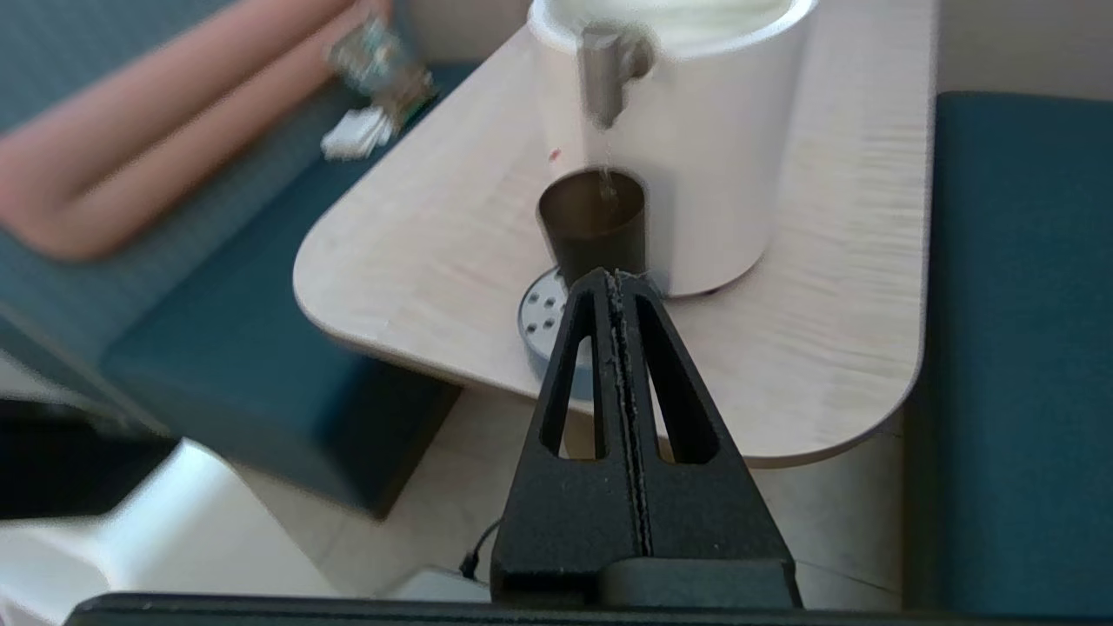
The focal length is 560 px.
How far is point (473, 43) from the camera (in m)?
1.66
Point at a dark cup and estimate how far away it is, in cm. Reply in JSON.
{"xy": [589, 209], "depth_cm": 42.2}
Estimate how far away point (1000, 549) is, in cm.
61.8
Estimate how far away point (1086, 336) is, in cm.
76.5
